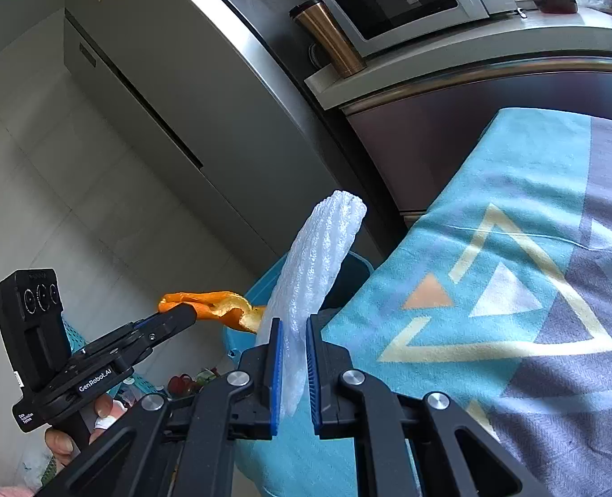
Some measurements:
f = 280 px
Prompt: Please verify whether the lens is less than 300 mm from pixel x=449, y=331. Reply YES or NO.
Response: YES

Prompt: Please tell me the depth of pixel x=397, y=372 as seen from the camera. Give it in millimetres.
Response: approximately 144 mm

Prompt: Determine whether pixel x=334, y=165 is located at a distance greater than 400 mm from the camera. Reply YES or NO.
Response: YES

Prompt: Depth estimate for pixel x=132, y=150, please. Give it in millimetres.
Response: approximately 1071 mm

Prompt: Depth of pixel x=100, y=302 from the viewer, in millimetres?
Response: approximately 977 mm

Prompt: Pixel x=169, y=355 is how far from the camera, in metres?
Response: approximately 1.208 m

